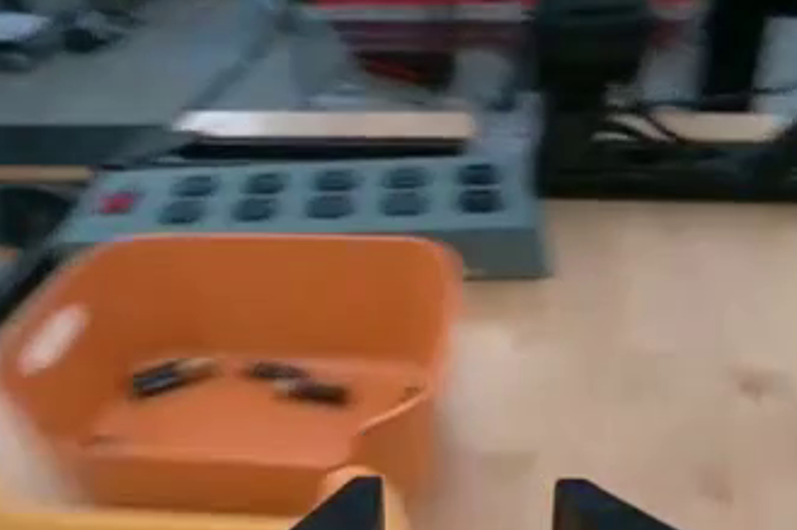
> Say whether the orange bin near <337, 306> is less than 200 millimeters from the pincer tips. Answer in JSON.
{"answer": false}
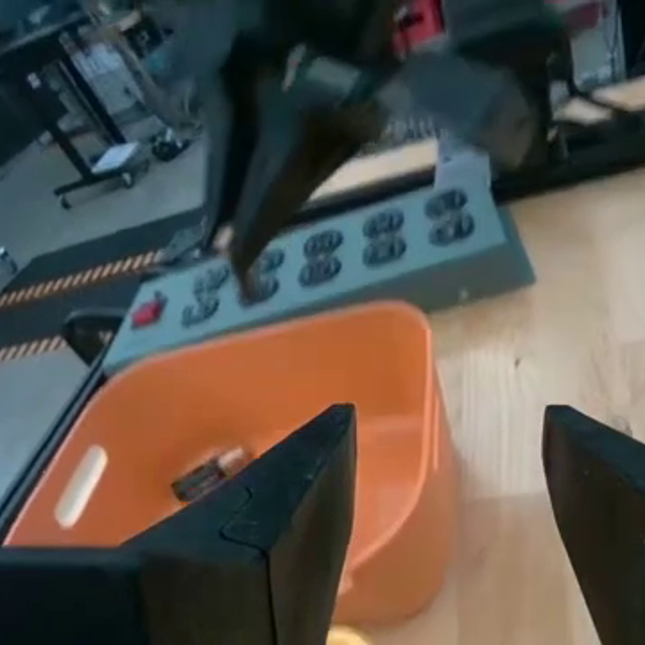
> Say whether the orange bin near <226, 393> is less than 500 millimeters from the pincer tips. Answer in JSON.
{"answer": true}
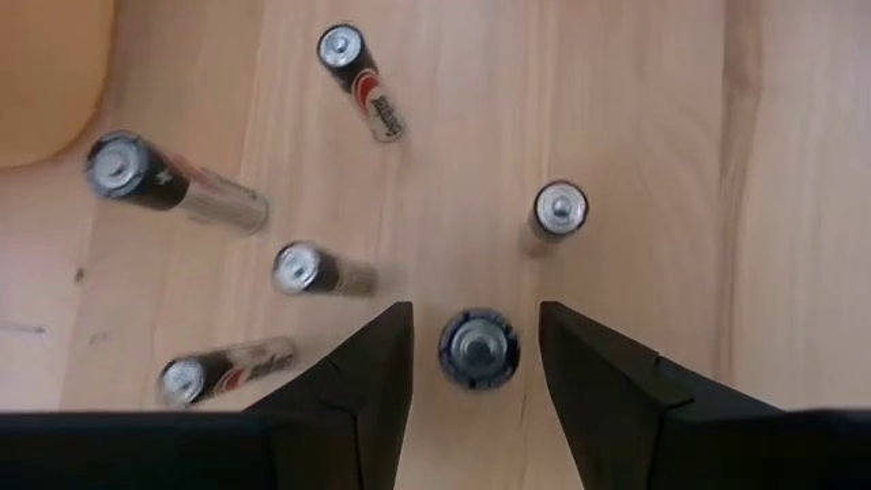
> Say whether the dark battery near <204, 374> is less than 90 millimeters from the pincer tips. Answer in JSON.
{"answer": true}
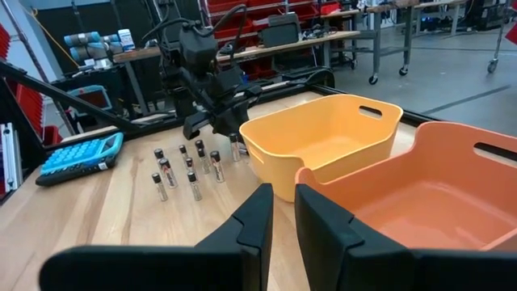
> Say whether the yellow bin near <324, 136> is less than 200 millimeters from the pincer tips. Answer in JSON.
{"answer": false}
